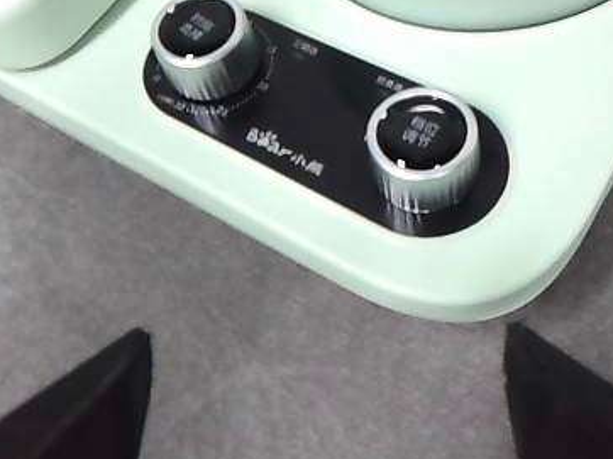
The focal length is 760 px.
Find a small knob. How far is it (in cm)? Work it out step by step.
Position in the image: (424, 129)
Edges: (422, 88), (422, 212)
Apparent span = 212 − 88 = 124 px
Actual span ≈ 3.7 cm
Distance from the camera = focal length × actual span ÷ apparent span = 760 × 3.7 ÷ 124 = 22.7 cm
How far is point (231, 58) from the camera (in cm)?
24.9
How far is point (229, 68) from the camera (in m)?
0.25
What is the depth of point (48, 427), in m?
0.09
